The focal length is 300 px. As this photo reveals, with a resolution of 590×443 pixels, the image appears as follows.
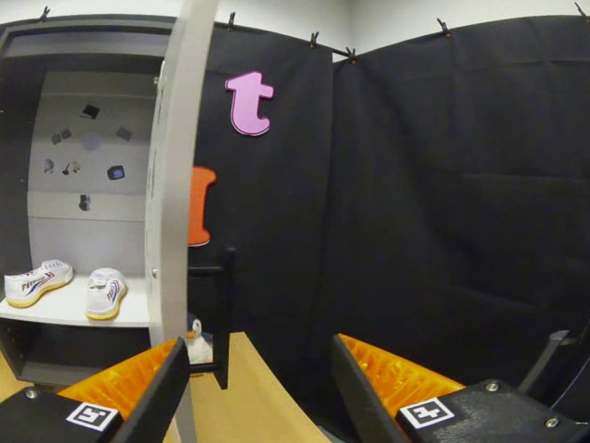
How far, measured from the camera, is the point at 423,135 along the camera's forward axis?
0.821 metres

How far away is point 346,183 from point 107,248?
84.2 centimetres

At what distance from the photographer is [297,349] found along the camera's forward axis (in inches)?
48.40

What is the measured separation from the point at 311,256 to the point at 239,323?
40.4cm

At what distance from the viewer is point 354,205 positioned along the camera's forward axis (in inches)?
42.35

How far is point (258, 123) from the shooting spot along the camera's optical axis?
100.1 centimetres

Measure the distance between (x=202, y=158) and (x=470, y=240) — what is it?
33.22 inches

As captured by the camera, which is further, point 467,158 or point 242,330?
point 242,330

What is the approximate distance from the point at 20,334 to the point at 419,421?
2.528ft

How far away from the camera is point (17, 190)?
0.456 m

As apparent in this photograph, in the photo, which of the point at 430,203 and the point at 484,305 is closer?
the point at 484,305

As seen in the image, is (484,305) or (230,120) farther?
(230,120)

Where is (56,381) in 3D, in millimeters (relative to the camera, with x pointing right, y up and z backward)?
(-472, -384, -384)

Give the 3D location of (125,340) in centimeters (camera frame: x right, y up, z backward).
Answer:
(-42.1, -35.2, -62.4)

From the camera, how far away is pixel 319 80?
107.2 cm

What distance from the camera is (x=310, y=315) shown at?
4.017 feet

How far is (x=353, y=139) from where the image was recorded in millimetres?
1073
